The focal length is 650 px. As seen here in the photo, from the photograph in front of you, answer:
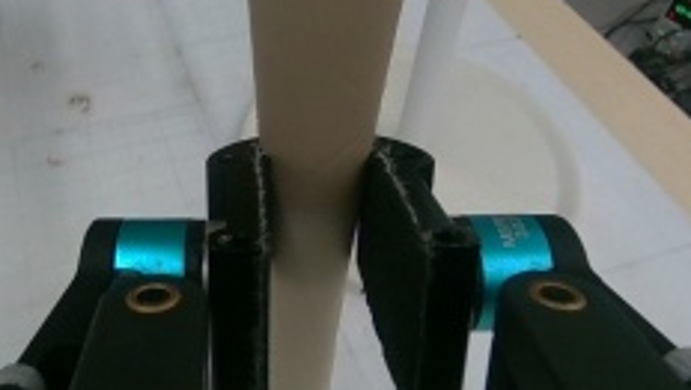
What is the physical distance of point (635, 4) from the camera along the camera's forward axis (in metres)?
1.79

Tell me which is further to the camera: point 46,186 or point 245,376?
point 46,186

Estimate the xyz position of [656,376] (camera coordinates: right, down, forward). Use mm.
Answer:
(26, 15, 60)

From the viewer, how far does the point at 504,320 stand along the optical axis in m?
0.07

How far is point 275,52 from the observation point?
8.1cm

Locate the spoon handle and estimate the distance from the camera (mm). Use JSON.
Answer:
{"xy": [329, 37], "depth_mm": 79}

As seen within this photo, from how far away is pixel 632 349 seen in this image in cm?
6.4

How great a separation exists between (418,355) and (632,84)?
0.48 meters

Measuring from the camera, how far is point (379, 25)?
3.11 inches

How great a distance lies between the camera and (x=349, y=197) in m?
0.10

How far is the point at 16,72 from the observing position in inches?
16.88

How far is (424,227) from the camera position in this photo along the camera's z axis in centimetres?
8.0

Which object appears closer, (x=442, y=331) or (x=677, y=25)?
(x=442, y=331)

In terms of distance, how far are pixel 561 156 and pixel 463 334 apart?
0.36 m

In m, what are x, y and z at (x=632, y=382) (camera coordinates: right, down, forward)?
(0.024, 0.016, 0.059)

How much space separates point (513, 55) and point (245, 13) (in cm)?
20.8

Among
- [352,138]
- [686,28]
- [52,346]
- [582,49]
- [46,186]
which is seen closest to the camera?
[52,346]

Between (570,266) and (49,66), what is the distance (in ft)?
1.44
